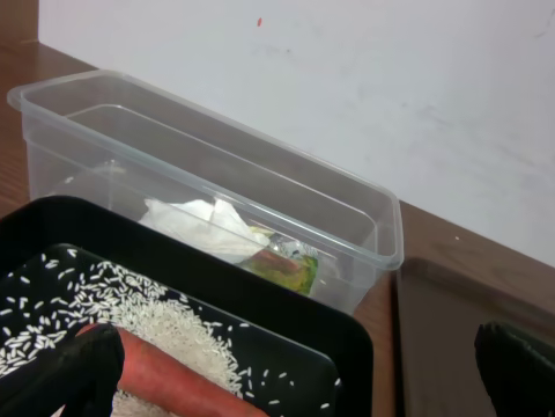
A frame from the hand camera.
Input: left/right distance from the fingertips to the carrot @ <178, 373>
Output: left by 7.0 centimetres
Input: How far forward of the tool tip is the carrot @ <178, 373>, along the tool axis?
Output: 8.3 centimetres
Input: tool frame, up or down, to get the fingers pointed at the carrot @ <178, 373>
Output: down
